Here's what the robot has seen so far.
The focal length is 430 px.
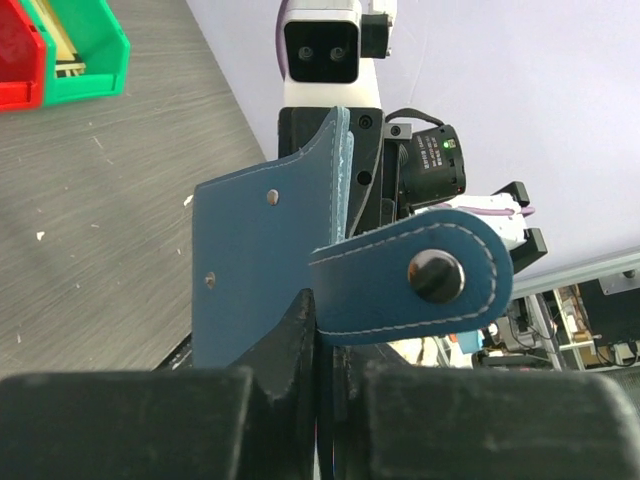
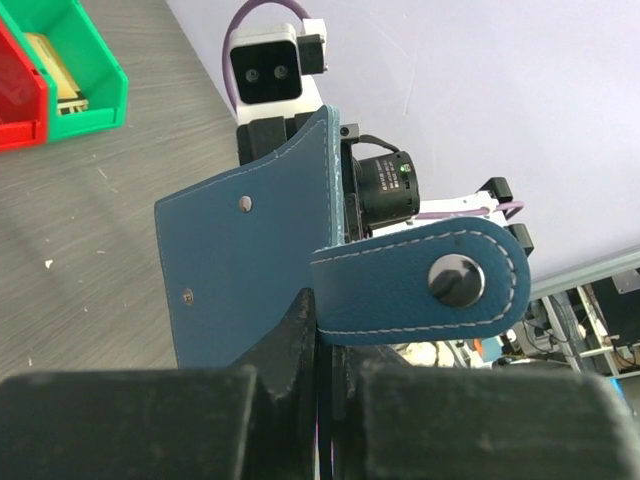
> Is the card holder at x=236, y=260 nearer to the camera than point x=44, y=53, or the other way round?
the card holder at x=236, y=260
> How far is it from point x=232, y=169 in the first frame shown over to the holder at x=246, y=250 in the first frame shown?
24.9 inches
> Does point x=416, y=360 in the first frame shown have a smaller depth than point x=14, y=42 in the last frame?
no
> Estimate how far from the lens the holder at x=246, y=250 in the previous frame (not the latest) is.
6.9 inches
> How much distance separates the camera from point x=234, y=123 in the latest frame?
35.1 inches
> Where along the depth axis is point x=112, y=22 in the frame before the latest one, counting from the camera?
20.6 inches
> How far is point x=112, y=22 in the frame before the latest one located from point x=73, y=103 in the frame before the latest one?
4.3 inches
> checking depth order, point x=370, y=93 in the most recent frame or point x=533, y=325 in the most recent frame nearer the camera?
point x=370, y=93 in the most recent frame
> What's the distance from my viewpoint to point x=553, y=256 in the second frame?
31.9 inches
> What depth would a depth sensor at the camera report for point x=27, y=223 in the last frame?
18.3 inches
